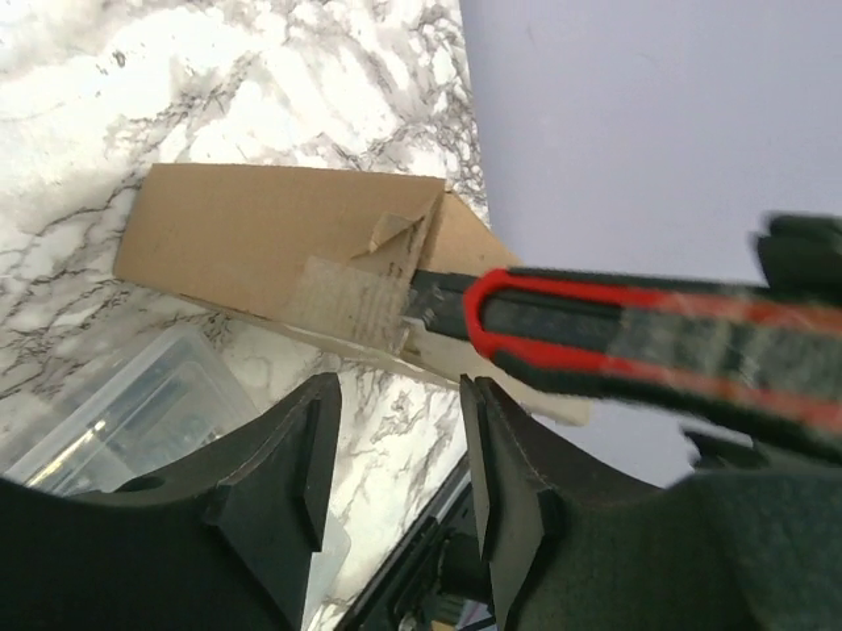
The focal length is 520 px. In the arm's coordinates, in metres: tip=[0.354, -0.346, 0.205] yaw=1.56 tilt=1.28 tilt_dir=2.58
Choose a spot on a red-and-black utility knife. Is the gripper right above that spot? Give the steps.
Red-and-black utility knife: at (738, 355)
Going straight down, the gripper lands at: (402, 387)
Offset right in the image ≈ -0.003 m
Offset up in the image ≈ 0.008 m
Image right, in the arm's axes = (cos(yaw), sin(yaw)) = (cos(1.56), sin(1.56)) = (0.011, 1.000)
Image up, in the arm's axes = (-sin(yaw), cos(yaw)) = (-1.000, 0.011)
Move = offset right × image right + offset up × image up = -0.003 × (0.011, 1.000) + 0.008 × (-1.000, 0.011) = (-0.008, -0.003) m
Goal = tip + move = (0.354, -0.346) + (-0.008, -0.003) = (0.346, -0.349) m
Distance to move = √((-0.008)² + (-0.003)²) = 0.009 m
Lined up (within 0.02 m)? 0.009 < 0.02, so yes
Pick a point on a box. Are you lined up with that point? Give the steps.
Box: at (303, 253)
Going straight down, the gripper lands at: (402, 387)
Offset right in the image ≈ 0.015 m (as if seen from straight overhead; perspective puts the point's pixel left of the landing spot)
Offset up in the image ≈ 0.047 m
Image right, in the arm's axes = (cos(yaw), sin(yaw)) = (cos(1.56), sin(1.56)) = (0.011, 1.000)
Image up, in the arm's axes = (-sin(yaw), cos(yaw)) = (-1.000, 0.011)
Move = offset right × image right + offset up × image up = 0.015 × (0.011, 1.000) + 0.047 × (-1.000, 0.011) = (-0.047, 0.016) m
Goal = tip + move = (0.354, -0.346) + (-0.047, 0.016) = (0.307, -0.330) m
Distance to move = √((-0.047)² + 0.016²) = 0.050 m
Lined up (within 0.02 m)? 0.050 ≥ 0.02, so no
